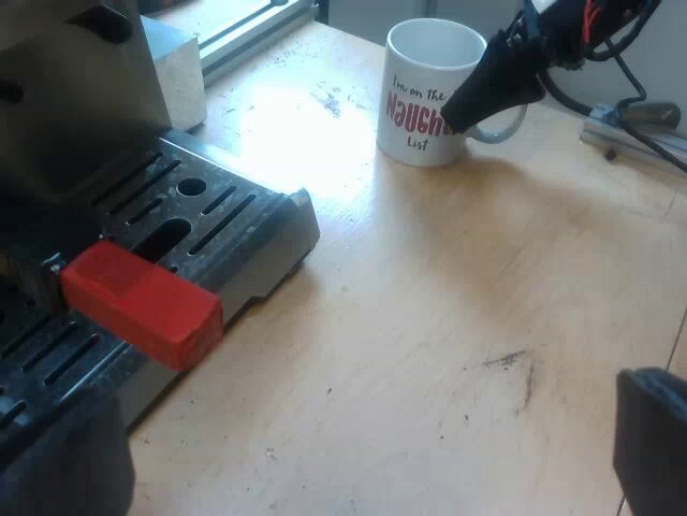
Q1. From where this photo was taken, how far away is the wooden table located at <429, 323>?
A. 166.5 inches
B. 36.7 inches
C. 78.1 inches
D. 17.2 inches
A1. D

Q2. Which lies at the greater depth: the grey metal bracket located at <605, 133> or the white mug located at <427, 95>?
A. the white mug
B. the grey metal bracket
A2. B

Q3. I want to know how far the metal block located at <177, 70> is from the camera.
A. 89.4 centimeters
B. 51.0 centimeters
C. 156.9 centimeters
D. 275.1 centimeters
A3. B

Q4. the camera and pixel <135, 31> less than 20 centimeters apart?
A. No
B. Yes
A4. A

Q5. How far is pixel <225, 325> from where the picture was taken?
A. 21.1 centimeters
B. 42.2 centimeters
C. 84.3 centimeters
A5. B

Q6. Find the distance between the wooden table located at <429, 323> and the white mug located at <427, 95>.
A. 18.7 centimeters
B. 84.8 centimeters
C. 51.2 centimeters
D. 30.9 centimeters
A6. A

